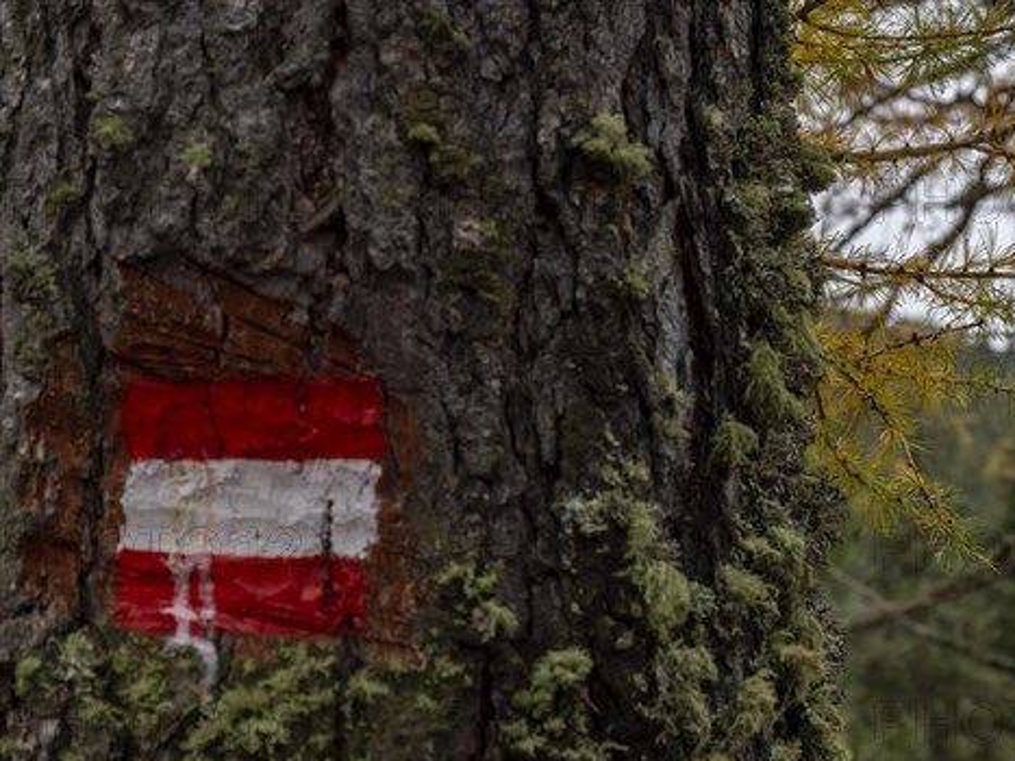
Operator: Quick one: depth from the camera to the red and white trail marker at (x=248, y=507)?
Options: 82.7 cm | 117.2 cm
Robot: 117.2 cm
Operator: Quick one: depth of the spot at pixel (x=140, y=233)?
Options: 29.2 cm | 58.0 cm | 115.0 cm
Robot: 115.0 cm
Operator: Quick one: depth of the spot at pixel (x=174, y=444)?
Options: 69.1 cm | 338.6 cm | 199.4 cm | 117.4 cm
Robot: 117.4 cm
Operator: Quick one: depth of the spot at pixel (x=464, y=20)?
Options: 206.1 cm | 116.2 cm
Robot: 116.2 cm
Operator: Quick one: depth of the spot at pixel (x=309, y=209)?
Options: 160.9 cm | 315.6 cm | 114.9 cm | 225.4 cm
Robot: 114.9 cm
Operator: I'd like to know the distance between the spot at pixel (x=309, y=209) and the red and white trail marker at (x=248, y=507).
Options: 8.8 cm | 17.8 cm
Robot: 17.8 cm
